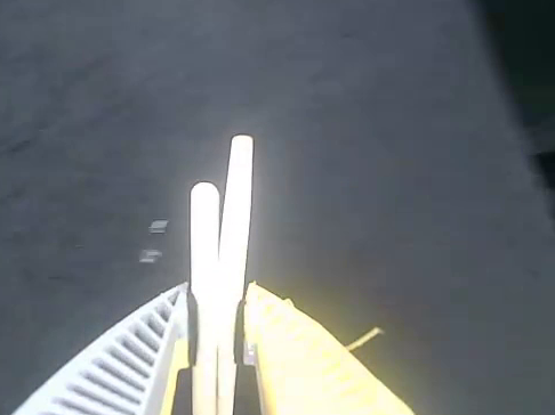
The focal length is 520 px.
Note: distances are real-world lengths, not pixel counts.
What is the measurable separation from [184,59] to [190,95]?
0.067 ft

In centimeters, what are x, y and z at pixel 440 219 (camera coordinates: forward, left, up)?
(35.9, -11.0, -0.8)

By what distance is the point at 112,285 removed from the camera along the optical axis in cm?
26.8

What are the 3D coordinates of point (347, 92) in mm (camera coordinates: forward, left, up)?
(342, -45, 74)

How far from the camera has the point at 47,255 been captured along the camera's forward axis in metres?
0.261

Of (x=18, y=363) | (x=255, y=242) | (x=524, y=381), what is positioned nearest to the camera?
(x=18, y=363)

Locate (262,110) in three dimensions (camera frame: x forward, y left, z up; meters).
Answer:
(0.316, 0.009, 0.059)

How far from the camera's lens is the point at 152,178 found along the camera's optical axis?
0.284 metres

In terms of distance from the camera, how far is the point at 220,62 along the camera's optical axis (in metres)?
0.309

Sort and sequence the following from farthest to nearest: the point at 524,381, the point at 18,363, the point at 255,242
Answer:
the point at 524,381, the point at 255,242, the point at 18,363

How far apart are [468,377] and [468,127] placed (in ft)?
0.573

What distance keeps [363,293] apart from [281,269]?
0.059 meters

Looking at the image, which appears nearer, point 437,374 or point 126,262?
point 126,262

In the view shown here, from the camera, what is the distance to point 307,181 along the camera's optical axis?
323 mm

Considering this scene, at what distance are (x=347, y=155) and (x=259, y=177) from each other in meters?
0.062

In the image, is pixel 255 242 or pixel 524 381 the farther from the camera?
pixel 524 381

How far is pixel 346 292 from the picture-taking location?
32.7cm

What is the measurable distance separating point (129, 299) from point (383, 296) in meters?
0.161

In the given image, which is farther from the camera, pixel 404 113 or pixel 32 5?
pixel 404 113

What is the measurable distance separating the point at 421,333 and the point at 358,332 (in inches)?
1.92

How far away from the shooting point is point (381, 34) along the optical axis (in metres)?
0.357

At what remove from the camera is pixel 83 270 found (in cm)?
26.6

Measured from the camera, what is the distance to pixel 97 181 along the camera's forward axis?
272 mm
